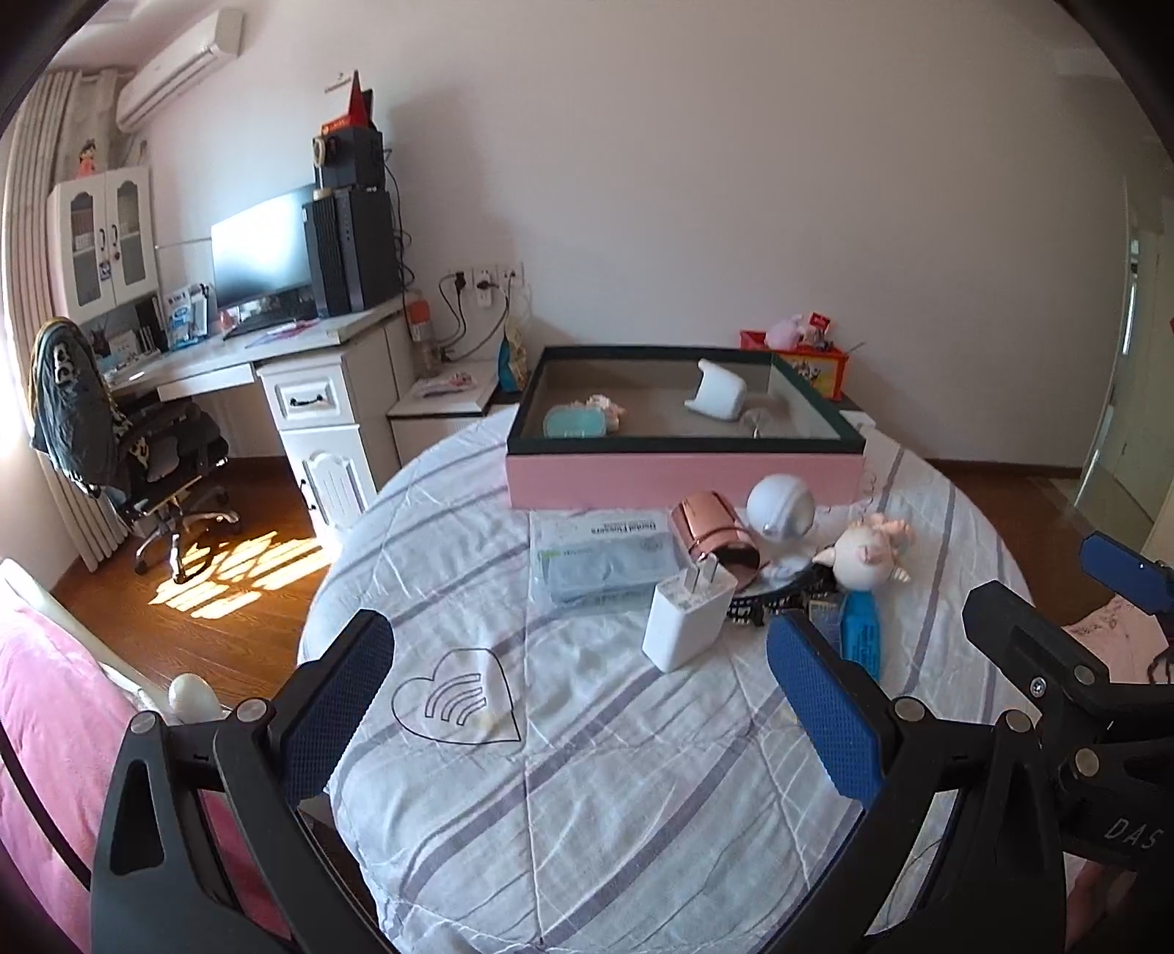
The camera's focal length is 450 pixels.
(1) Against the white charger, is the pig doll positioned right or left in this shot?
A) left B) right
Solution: B)
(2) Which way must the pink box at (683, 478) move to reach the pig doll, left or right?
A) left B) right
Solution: B)
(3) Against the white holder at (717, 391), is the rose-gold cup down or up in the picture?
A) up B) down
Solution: B)
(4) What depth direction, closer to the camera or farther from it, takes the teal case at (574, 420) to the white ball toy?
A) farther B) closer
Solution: B)
